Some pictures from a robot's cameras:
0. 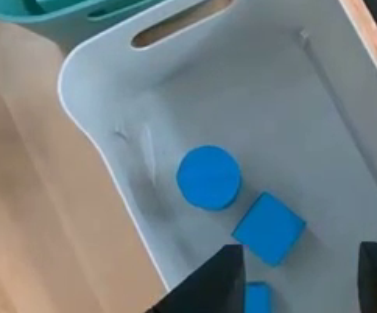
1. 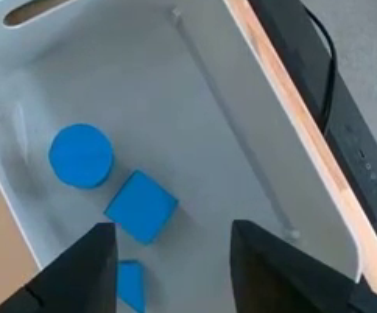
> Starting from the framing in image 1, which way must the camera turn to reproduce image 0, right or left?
left
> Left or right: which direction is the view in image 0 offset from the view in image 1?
left
